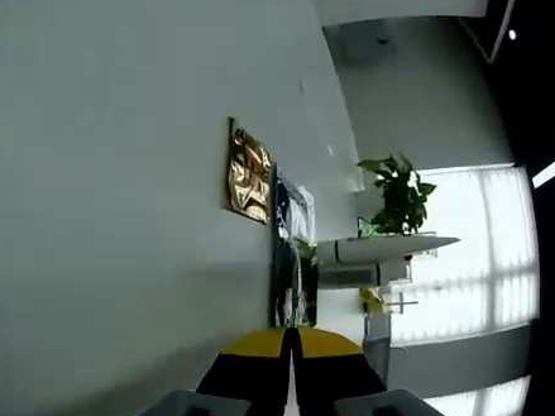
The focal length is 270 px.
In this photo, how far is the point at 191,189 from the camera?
121mm

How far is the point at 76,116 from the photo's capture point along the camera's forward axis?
63 mm

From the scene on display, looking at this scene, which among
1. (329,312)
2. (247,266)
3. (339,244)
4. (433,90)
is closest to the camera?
(247,266)

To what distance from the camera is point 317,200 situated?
373 millimetres

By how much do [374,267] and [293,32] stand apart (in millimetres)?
368

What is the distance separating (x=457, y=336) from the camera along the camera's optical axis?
199.2cm

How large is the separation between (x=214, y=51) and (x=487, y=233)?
289.7 cm

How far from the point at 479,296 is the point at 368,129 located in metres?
2.103

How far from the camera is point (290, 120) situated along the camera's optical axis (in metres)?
0.286

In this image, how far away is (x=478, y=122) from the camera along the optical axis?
86.42 inches

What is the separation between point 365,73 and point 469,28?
1699 millimetres

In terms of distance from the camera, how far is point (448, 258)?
2.187 m

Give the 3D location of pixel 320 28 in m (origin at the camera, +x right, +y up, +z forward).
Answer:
(0.140, 0.608, 0.750)

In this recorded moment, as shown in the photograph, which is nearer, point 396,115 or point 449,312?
point 449,312

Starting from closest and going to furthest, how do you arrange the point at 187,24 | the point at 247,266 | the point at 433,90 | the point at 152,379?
the point at 152,379 < the point at 187,24 < the point at 247,266 < the point at 433,90

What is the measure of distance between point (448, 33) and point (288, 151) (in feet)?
12.358

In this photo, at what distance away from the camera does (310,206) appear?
1.034ft

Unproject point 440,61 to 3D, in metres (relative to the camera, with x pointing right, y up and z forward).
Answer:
(1.933, 1.756, 2.399)

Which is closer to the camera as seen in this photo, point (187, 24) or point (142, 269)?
point (142, 269)

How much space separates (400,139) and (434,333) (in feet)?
6.573

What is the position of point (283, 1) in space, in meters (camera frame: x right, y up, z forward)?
(0.006, 0.319, 0.324)

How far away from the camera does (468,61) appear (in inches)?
89.73

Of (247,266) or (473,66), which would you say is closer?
(247,266)
